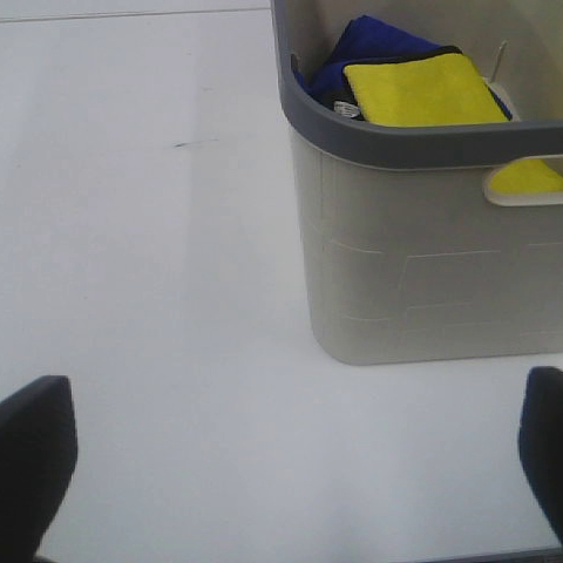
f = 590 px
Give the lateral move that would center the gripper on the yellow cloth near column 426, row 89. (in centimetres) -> 11.5 centimeters to the right
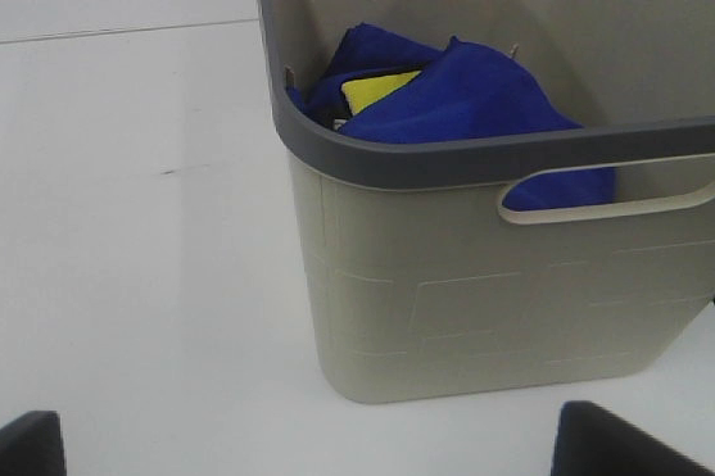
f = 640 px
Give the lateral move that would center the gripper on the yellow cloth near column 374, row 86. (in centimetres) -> 6.1 centimeters to the right
